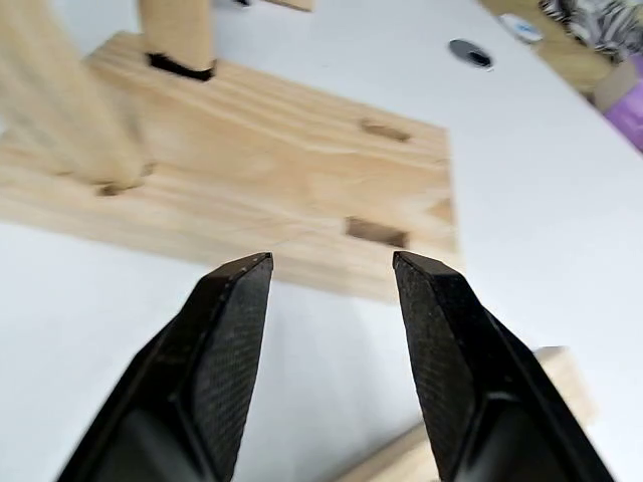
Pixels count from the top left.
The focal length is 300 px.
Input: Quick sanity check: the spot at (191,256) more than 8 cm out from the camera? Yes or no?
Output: yes
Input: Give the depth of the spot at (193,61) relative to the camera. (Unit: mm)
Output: Close to 197 mm.
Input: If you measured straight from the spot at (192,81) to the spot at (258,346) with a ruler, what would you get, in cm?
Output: They're about 19.5 cm apart.
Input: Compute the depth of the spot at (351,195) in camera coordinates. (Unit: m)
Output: Maybe 0.184 m.
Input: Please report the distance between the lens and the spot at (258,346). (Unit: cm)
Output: About 8.6 cm.
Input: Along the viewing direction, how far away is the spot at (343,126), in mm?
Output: The spot at (343,126) sits about 209 mm away.
